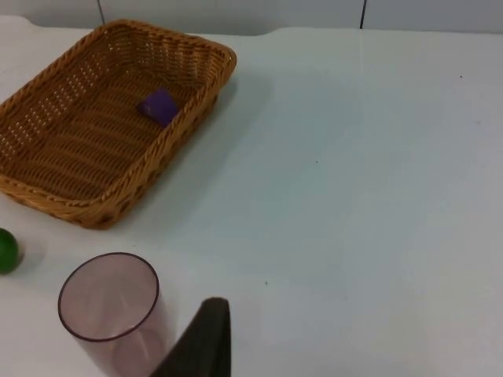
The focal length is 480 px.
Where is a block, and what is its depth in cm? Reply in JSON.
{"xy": [159, 106], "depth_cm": 57.6}
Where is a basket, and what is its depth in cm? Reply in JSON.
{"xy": [86, 211], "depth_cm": 43.3}
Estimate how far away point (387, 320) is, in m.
0.424
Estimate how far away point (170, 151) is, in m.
0.527
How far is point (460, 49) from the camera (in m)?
0.697
